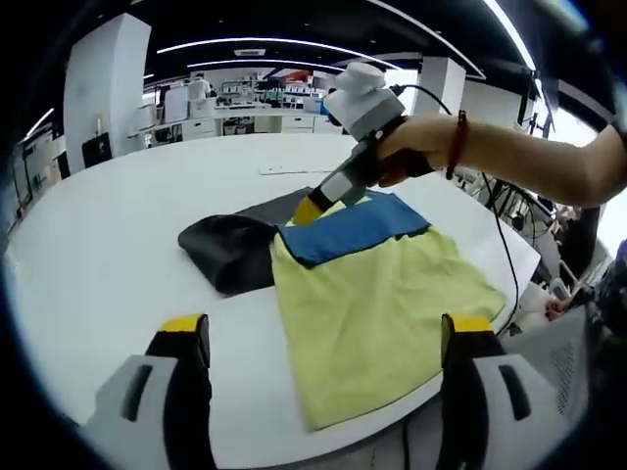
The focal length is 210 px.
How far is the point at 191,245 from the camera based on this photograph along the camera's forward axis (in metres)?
0.26

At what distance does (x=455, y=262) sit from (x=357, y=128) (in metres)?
0.29

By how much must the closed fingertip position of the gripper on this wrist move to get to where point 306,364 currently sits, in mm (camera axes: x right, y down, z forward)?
(-14, 81, 49)

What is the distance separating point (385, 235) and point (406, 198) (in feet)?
0.75

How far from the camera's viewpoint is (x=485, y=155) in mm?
141

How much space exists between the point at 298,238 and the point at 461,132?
264 mm

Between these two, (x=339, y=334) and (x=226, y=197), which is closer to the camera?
(x=339, y=334)

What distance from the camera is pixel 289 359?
0.18 m

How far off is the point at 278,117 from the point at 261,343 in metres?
2.57

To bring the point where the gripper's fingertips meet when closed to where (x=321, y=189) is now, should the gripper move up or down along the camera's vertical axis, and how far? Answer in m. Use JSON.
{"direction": "up", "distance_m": 0.093}

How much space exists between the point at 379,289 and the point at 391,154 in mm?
171

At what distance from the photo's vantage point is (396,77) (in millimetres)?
4612

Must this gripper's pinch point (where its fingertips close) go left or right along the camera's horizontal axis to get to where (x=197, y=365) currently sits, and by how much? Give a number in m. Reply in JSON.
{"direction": "left", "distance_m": 0.049}

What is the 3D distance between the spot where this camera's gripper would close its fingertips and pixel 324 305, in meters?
0.12

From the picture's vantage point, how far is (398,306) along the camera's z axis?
242 millimetres

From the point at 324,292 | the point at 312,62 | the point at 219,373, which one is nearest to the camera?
the point at 219,373

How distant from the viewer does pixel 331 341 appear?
0.647 feet

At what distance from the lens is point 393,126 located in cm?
18.2

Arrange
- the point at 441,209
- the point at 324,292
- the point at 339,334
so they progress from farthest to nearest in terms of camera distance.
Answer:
the point at 441,209, the point at 324,292, the point at 339,334

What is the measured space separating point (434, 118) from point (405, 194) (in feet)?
1.34

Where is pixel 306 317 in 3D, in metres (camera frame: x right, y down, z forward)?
(-0.019, 0.098, 0.219)

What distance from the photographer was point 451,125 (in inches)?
5.92

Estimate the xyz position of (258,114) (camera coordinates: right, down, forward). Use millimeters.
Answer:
(-759, -1373, 2071)

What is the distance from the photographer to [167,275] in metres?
0.23

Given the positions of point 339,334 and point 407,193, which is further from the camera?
point 407,193

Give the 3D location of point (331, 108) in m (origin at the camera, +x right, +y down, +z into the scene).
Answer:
(0.009, -0.125, 0.185)

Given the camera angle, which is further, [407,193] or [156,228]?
[407,193]
